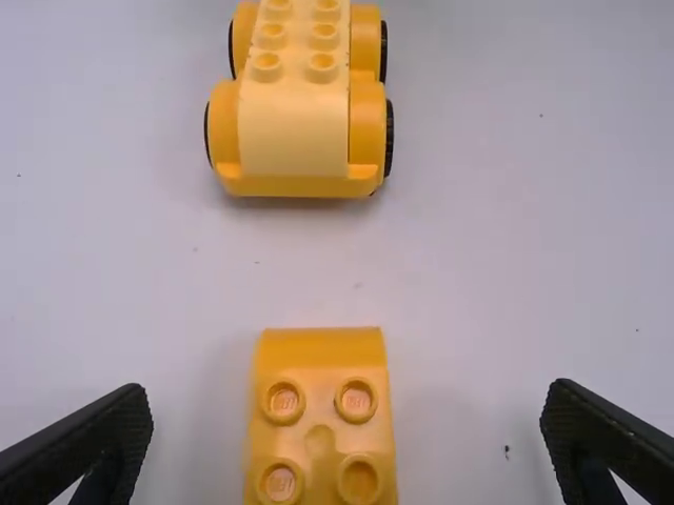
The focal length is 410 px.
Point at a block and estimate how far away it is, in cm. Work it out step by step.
Location: (321, 431)
Opposite edges: (250, 416), (392, 416)
Size in the image = 392 − 250 = 142 px
Physical size ≈ 3.1 cm
Distance = focal length × physical size / size in the image = 410 × 3.1 / 142 = 9.0 cm
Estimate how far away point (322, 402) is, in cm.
9.0
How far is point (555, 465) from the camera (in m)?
0.090
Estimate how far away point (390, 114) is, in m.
0.131
